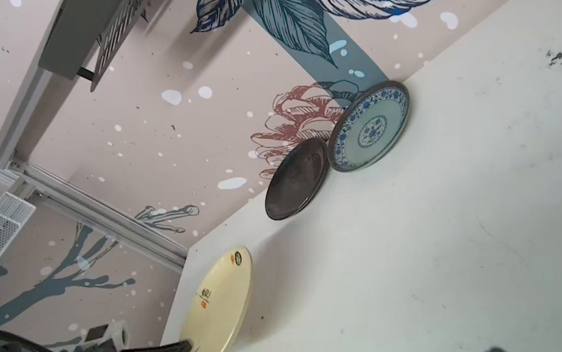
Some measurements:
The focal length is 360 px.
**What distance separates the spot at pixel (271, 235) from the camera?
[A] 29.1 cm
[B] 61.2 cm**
B

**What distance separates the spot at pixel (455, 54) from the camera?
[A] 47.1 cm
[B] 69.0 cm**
A

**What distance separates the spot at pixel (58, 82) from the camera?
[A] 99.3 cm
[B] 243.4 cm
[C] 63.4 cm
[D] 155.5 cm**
C

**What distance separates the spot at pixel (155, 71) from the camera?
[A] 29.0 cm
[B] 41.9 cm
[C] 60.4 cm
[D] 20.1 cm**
C

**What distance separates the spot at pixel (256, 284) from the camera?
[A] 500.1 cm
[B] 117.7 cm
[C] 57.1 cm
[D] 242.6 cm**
C

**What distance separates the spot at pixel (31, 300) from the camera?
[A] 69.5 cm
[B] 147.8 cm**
A

